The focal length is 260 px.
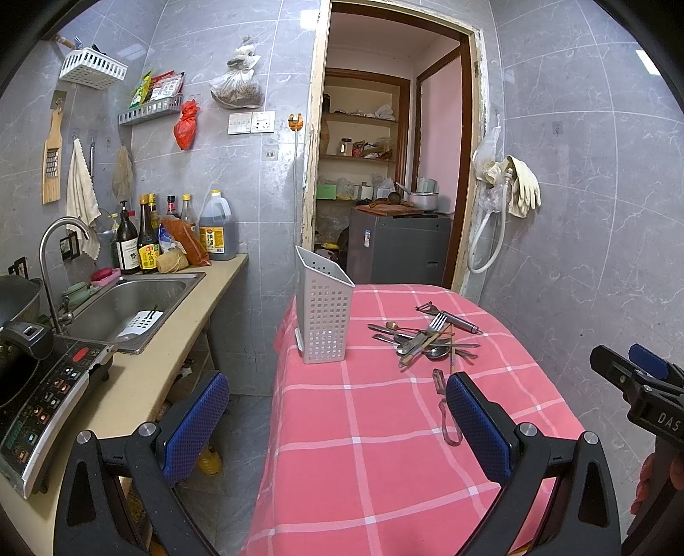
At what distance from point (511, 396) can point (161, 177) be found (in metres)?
1.229

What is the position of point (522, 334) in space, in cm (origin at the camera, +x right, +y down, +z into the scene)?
(73.4, 14.5, 85.7)

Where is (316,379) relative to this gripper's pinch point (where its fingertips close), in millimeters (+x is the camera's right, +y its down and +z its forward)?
(-32, 89, 256)

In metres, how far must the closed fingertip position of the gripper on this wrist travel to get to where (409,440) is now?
0.217

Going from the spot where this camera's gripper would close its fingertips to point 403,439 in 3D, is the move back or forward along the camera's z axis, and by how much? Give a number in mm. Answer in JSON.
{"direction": "forward", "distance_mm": 147}

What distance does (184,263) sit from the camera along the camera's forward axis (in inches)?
29.84

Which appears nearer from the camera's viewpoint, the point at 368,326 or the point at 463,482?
the point at 463,482

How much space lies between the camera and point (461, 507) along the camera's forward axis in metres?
0.183

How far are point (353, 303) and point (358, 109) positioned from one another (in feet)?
6.846

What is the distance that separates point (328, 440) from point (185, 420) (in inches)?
9.55

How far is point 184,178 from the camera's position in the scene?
2.607 ft

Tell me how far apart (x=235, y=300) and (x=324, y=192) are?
1309 mm

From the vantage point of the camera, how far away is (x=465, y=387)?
9.1 cm

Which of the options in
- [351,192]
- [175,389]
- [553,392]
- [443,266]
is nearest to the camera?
[553,392]

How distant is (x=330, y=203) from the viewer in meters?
2.102

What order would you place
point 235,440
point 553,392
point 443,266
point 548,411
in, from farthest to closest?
point 443,266 → point 235,440 → point 553,392 → point 548,411

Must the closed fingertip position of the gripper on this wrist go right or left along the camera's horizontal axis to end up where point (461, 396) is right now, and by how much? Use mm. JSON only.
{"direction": "right", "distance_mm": 48}

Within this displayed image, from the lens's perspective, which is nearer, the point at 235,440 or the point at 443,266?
the point at 235,440

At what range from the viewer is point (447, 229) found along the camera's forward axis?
4.714 feet

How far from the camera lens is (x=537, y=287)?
2.570 ft

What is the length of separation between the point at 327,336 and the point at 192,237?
23.50 inches

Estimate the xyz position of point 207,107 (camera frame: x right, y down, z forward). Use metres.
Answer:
(-0.480, -0.703, 0.693)

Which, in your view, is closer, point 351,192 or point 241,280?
point 241,280

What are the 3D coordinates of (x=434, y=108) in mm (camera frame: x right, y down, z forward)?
(693, -1369, 1450)

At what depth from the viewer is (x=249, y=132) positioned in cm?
76.3

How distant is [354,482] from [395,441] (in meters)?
0.076

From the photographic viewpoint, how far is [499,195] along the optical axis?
82.9 centimetres
